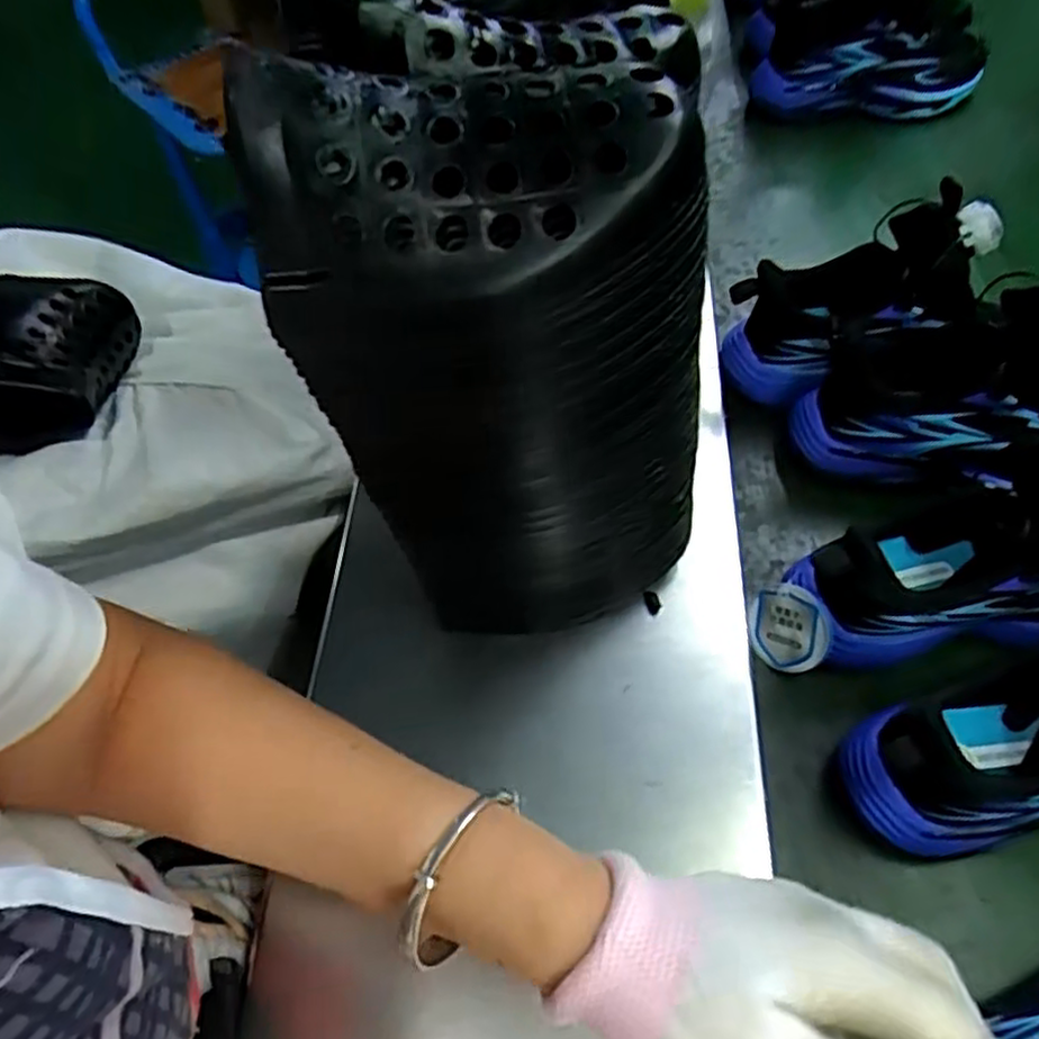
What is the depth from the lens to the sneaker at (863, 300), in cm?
48.7
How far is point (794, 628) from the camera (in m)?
0.423
